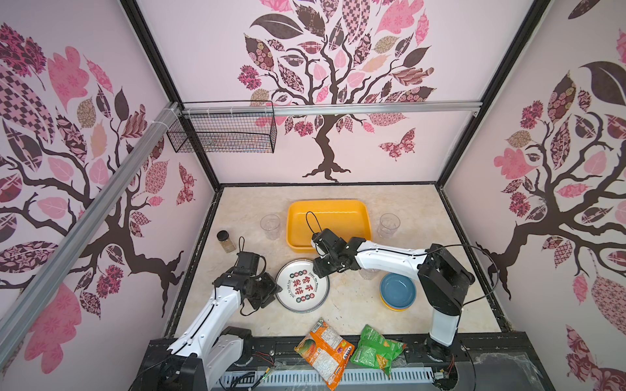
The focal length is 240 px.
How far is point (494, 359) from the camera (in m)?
0.742
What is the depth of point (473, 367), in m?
0.707
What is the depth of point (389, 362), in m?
0.681
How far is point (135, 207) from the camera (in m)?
0.732
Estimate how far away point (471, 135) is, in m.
1.019
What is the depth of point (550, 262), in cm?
69.1
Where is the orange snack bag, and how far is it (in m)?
(326, 351), 0.736 m
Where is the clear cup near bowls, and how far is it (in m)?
(368, 274), 0.889 m
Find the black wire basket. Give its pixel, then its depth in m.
(243, 133), 0.812 m
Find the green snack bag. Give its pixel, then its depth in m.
(374, 350), 0.710 m
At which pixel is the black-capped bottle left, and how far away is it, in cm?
(227, 245), 93.7 cm
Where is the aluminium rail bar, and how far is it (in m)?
(167, 118), 0.829 m
